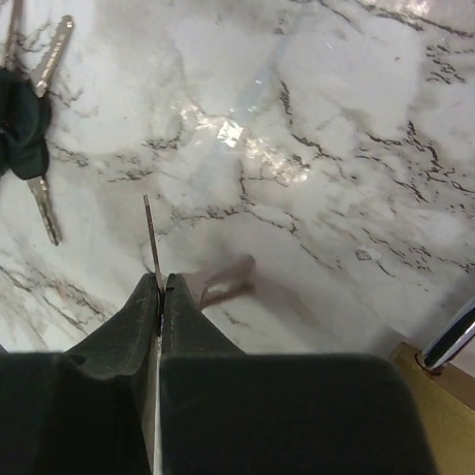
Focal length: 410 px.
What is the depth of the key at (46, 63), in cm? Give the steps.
Physical span ≈ 3.6 cm
Edge pixels: (34, 91), (67, 16)
Span in pixels = √((67 - 34)² + (91 - 16)²) = 82 px
Distance from the camera = focal length × physical span / span in pixels = 410 × 3.6 / 82 = 18.0 cm
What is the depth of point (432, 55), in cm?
10.7
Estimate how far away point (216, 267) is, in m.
0.167
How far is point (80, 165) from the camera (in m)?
0.190
